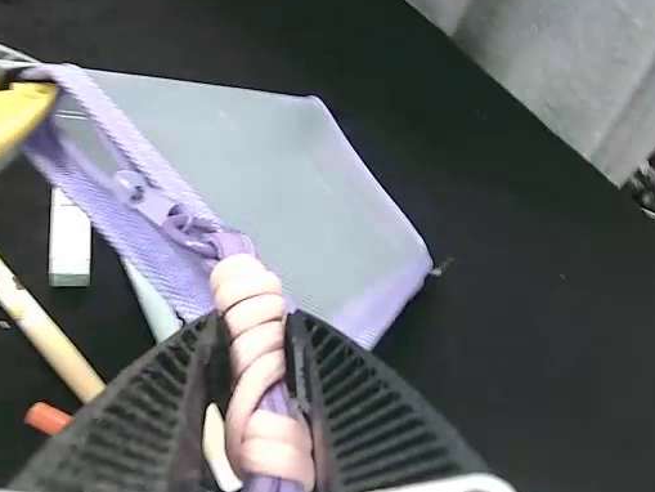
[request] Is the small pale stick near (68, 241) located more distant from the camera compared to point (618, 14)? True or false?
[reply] False.
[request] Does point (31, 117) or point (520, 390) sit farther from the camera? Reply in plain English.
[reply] Of point (31, 117) and point (520, 390), the one farther from the camera is point (520, 390).
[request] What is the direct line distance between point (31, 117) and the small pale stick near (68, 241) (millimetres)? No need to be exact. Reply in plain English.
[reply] As the crow flies, point (31, 117) to the small pale stick near (68, 241) is 124 mm.
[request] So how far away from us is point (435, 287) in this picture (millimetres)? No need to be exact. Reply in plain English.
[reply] The estimated depth of point (435, 287) from the camera is 343 mm.
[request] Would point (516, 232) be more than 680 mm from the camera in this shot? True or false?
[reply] False.
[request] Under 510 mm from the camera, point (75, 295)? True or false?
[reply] True.
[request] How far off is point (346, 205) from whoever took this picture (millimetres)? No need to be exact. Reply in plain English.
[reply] From where the picture was taken, point (346, 205) is about 327 mm away.
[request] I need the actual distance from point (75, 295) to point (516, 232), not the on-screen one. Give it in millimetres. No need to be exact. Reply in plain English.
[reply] Point (75, 295) and point (516, 232) sit about 266 mm from each other.
